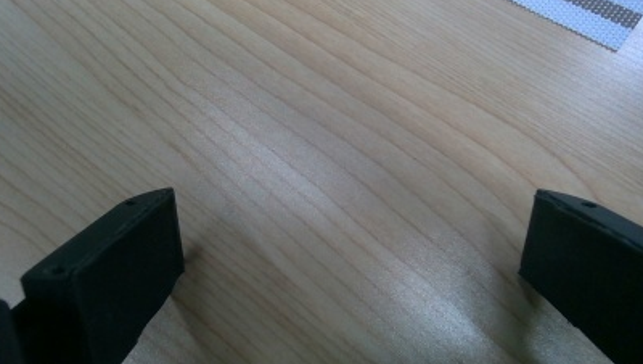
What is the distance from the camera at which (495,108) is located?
0.12 meters

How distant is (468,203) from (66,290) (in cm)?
10.1

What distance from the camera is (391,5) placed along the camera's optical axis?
0.475 ft

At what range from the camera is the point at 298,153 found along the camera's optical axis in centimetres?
11.5

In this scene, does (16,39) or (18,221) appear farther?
(16,39)

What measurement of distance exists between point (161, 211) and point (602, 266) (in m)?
0.09

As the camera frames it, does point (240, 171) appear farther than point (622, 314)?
Yes

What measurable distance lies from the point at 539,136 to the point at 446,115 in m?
0.03

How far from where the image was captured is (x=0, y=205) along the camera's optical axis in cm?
10.6

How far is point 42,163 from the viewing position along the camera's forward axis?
11.3cm

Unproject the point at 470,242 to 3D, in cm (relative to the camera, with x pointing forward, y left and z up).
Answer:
(10.3, -4.4, -1.8)

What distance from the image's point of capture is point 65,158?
114 millimetres

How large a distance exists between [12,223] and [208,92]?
72 millimetres

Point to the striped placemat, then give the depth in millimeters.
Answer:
(579, 7), 143 millimeters

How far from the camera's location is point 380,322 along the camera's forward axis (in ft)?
0.31

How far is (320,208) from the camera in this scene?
107mm

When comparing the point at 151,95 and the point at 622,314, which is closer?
the point at 622,314

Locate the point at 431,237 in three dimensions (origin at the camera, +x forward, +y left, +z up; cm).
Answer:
(10.4, -3.3, -1.6)
